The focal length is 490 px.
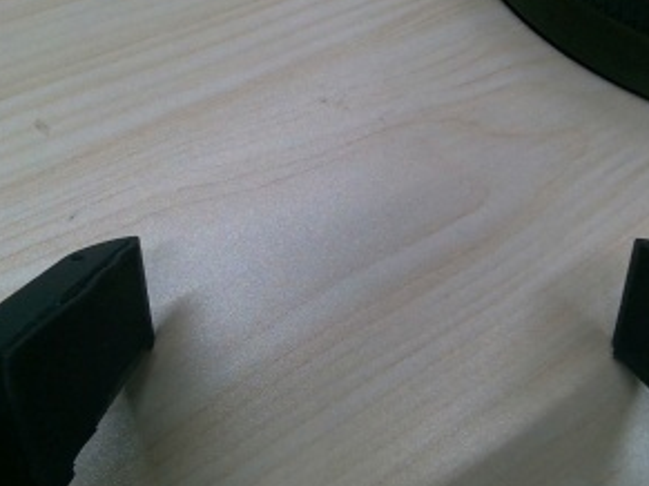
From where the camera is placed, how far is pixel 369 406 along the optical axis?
0.307 ft

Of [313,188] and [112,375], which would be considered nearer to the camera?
[112,375]

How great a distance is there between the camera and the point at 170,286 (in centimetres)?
10.4

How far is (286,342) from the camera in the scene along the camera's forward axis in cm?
9.9

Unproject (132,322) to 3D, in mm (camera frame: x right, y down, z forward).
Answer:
(-32, 13, 81)

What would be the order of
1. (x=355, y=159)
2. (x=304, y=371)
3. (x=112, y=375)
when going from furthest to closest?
(x=355, y=159)
(x=304, y=371)
(x=112, y=375)

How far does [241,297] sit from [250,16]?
0.276 ft

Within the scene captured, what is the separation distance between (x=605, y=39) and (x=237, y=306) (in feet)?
0.364

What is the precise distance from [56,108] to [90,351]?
82 millimetres

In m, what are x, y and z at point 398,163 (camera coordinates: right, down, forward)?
(0.018, -0.019, 0.116)

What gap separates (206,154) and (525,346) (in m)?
0.084

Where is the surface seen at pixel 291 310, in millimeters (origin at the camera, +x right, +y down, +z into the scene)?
(-7, 14, 101)

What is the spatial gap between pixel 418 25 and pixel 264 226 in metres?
0.075

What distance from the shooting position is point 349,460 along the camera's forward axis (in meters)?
0.090

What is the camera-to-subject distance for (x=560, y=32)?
0.126 m

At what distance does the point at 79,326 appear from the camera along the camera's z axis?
6.8 cm

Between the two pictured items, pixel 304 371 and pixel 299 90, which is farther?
pixel 299 90

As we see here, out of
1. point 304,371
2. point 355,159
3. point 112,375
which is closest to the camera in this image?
point 112,375

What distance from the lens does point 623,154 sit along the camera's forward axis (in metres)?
0.115

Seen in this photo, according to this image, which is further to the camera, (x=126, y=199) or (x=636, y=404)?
(x=126, y=199)

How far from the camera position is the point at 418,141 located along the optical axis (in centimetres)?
11.8

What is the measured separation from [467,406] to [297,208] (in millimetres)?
55

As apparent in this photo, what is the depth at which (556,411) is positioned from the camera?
9.2 centimetres
